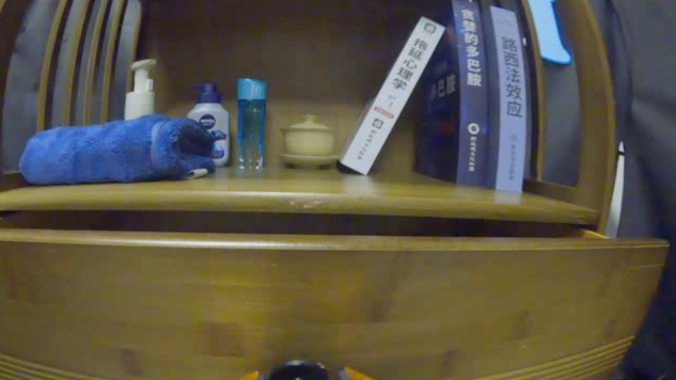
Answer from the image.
> what's the gap in depth from the worktop at <297, 195> to the surface at <316, 143>
Give it in cm. Number only.
23.6
> I want to know how far the drawer at <286, 305> is from the camera. Give it in cm. Number only.
14.2
> For this image, determine the depth of the surface at <521, 115>. Give it in cm. Number only.
33.3
> the depth at the rolled blue towel at <115, 151> (cm)? Number only.
23.6
